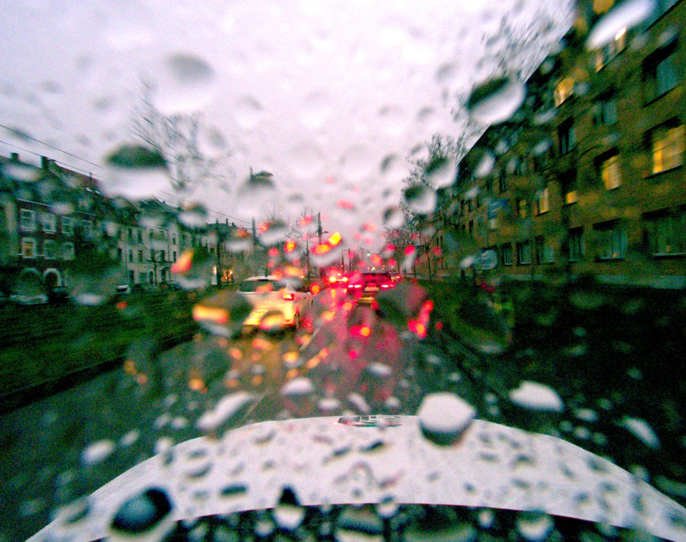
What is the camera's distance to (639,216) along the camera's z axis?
16.9 metres

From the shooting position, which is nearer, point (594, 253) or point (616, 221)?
point (616, 221)

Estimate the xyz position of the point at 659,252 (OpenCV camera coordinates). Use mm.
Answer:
(14077, -813, 16212)

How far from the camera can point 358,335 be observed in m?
12.9

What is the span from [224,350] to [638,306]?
11583 millimetres

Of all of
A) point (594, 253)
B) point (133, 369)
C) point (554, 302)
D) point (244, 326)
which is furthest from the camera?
point (594, 253)

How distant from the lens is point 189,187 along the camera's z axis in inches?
503

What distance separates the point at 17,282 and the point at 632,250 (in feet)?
180

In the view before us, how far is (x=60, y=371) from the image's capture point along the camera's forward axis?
6.10m

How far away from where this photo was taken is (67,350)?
7.78 m

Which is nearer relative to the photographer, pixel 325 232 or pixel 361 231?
pixel 361 231

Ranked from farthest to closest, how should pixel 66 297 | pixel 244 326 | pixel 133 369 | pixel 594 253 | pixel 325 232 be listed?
1. pixel 325 232
2. pixel 66 297
3. pixel 594 253
4. pixel 244 326
5. pixel 133 369

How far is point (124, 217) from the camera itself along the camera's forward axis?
26191mm

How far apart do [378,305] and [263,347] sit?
4.98 metres

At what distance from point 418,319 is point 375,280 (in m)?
1.94

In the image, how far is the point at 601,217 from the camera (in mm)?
19647

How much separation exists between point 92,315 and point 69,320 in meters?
2.48

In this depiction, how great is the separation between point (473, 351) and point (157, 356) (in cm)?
605

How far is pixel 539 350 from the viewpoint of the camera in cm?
662

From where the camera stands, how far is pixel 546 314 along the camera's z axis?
10075 mm

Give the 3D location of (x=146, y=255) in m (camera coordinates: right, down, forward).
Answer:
(-33.03, -2.52, 66.88)

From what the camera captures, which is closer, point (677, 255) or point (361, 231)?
point (361, 231)

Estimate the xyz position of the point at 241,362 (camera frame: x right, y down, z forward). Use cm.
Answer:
(-233, 210, 910)
